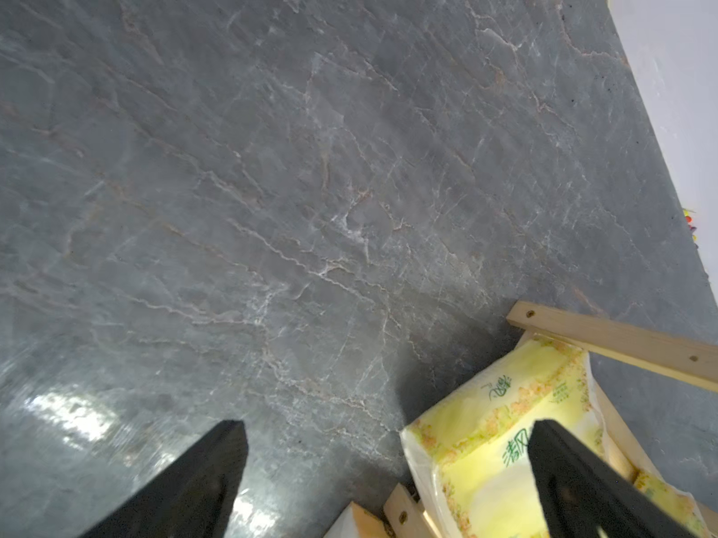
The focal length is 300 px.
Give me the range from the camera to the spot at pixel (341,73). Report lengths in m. ~0.183 meters
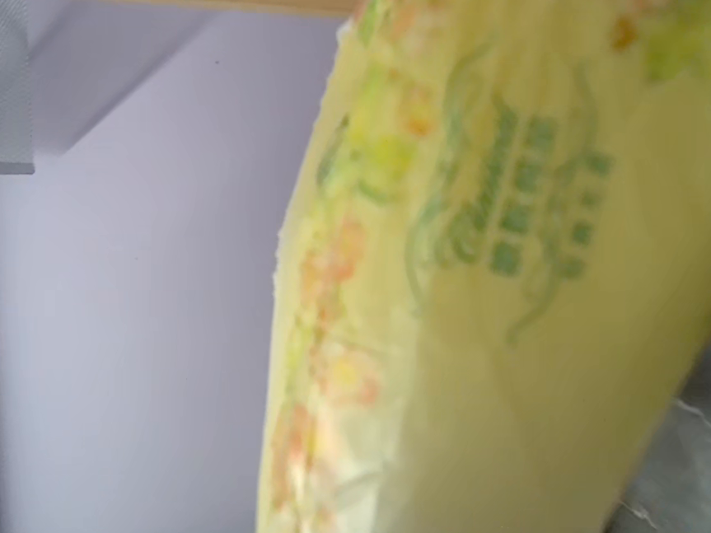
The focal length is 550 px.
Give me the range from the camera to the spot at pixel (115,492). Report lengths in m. ~0.566 meters
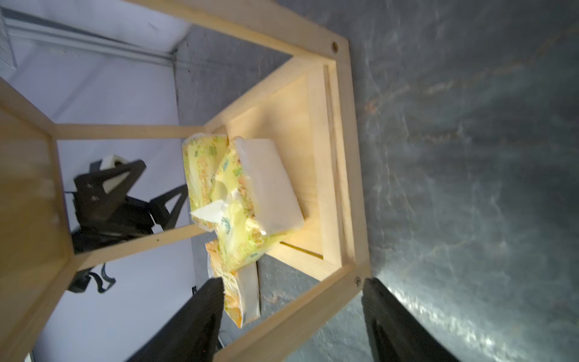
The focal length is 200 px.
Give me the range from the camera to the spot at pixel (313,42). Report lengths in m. ~0.130 meters
